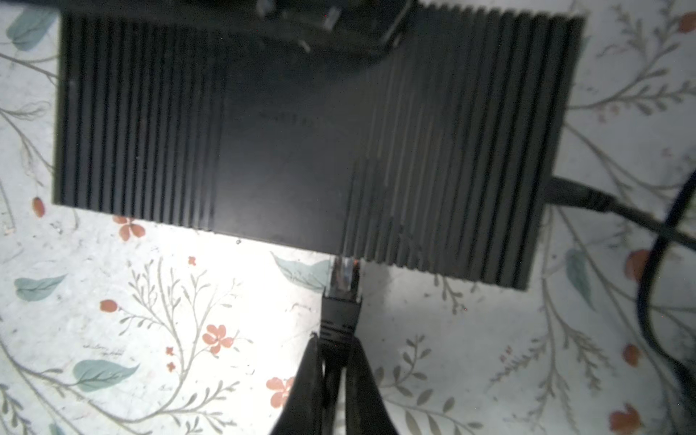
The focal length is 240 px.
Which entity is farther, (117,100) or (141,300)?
(141,300)

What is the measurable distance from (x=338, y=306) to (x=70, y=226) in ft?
0.391

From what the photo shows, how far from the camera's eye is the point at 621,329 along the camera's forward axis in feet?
0.292

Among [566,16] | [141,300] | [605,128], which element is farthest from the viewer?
[141,300]

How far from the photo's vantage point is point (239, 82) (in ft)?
0.234

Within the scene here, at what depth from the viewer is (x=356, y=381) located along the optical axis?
0.232 feet

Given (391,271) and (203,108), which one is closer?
(203,108)

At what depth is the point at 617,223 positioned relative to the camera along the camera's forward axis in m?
0.086

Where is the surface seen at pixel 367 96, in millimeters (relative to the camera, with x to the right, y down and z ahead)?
(9, -31, 69)

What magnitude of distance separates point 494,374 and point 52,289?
0.189 meters

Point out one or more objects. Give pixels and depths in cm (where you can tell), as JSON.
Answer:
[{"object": "plug", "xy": [340, 286], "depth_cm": 8.1}, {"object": "switch", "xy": [286, 132], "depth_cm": 7.2}, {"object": "power cord", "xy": [576, 198]}]

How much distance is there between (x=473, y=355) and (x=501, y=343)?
1.1 centimetres

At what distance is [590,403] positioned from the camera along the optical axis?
92mm

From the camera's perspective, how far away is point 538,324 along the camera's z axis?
91 millimetres

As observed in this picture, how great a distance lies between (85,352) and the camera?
109 millimetres

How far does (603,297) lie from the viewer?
8.9 centimetres

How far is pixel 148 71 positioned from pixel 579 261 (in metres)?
0.156

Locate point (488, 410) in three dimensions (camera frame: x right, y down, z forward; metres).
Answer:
(0.060, 0.072, 0.095)
